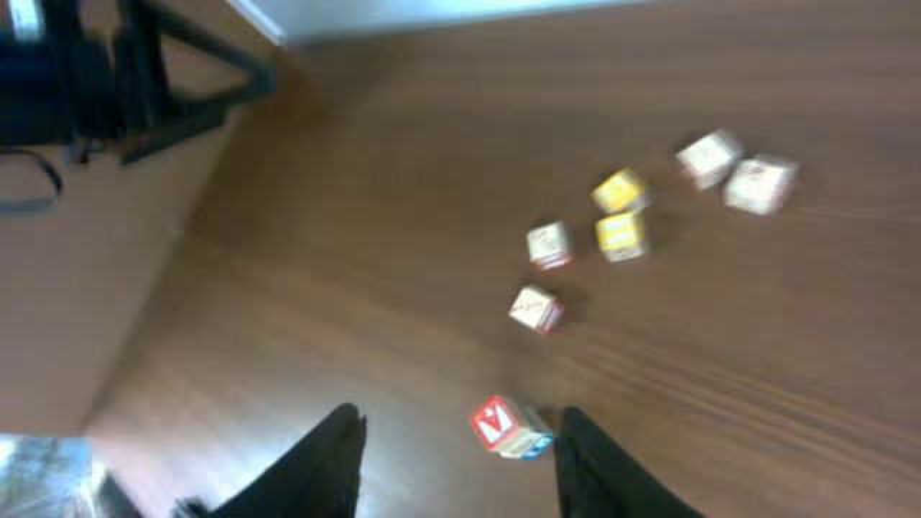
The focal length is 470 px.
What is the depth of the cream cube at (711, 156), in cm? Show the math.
Real span ≈ 3.7 cm
Opposite edges: (700, 141), (726, 176)
Span in the image = sqrt((726 - 700)^2 + (176 - 141)^2) = 44 px
Depth = focal length * real span / span in the image = 470 * 3.7 / 44 = 39.5 cm
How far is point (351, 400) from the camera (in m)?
0.511
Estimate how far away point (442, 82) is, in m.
0.623
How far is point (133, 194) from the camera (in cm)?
78.4
